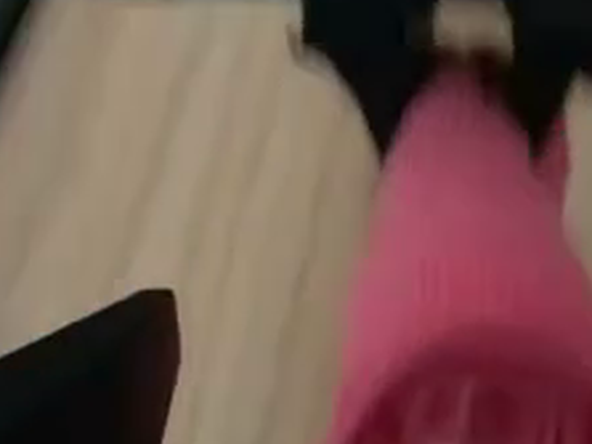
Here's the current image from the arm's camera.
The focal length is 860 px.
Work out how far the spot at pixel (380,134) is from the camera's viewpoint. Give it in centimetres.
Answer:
I'd say 20 cm.
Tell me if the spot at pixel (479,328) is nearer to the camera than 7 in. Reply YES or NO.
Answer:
YES.
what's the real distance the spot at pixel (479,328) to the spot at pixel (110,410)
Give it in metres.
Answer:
I get 0.06 m.
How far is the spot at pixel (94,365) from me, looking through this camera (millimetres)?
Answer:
Looks like 86 mm.
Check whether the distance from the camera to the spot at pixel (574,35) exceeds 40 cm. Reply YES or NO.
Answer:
NO.
